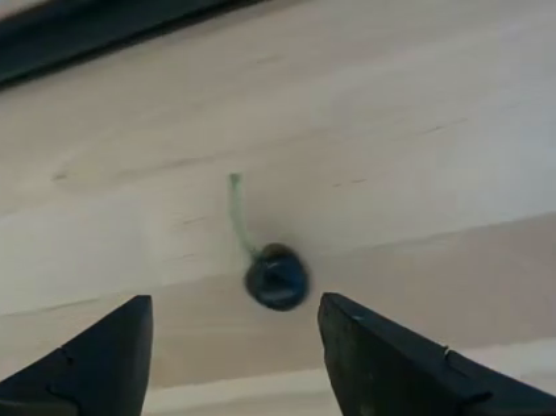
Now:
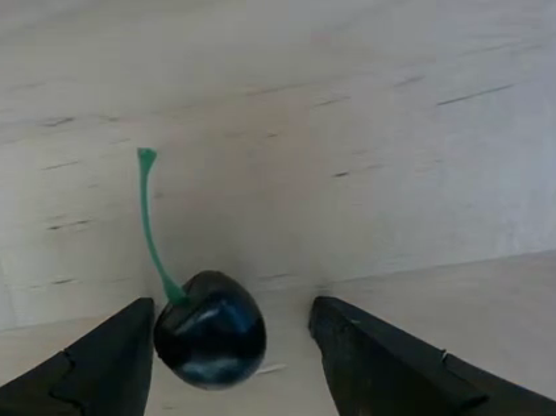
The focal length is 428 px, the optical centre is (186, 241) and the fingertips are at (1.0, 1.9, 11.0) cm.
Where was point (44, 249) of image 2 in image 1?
[174, 237]
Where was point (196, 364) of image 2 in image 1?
[268, 295]
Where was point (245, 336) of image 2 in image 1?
[297, 283]
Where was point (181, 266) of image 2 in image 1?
[260, 238]
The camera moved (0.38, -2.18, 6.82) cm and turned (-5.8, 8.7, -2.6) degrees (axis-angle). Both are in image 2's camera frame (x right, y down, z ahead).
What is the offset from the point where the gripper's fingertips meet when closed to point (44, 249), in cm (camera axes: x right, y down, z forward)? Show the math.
Same point in image 1: (174, 237)
Lens distortion: small
Without the rotation = (174, 237) rotated by (5.8, -8.7, 2.6) degrees = (109, 191)
Shift in x = 109 - 44 = 65 px
Pixels from centre = 109 - 186 = -77 px
Depth = (focal length * move right - pixels from centre * move ahead) / shift = (428 * 0.38 - (-77) * 6.82) / 65 = (162.64 - (-525.14)) / 65 = 687.78 / 65 = 10.6 cm
Right of the camera = (x - centre x) * depth / focal length = (44 - 186) * 10.6 / 428 = -3.5 cm
Down from the camera = (y - centre y) * depth / focal length = (249 - 241) * 10.6 / 428 = 0.2 cm
Offset = (right, down, depth) - fingertips = (-3.5, 0.2, 10.6) - (1.0, 1.9, 11.0) = (-4.5, -1.7, -0.4) cm
Is that point where the fingertips would close? maybe
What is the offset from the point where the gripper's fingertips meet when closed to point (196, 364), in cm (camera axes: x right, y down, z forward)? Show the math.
Same point in image 1: (268, 295)
Lens distortion: small
Without the rotation = (268, 295) rotated by (5.8, -8.7, 2.6) degrees = (200, 253)
Shift in y = 253 - 364 = -111 px
Pixels from centre = 253 - 241 = 12 px
Depth = (focal length * move down - pixels from centre * move ahead) / shift = (428 * (-2.18) - 12 * 6.82) / (-111) = (-933.04 - 81.84) / (-111) = -1014.88 / (-111) = 9.1 cm
Right of the camera = (x - centre x) * depth / focal length = (196 - 186) * 9.1 / 428 = 0.2 cm
Down from the camera = (y - centre y) * depth / focal length = (364 - 241) * 9.1 / 428 = 2.6 cm
Offset = (right, down, depth) - fingertips = (0.2, 2.6, 9.1) - (1.0, 1.9, 11.0) = (-0.8, 0.7, -1.9) cm
Is that point where the fingertips would close? yes
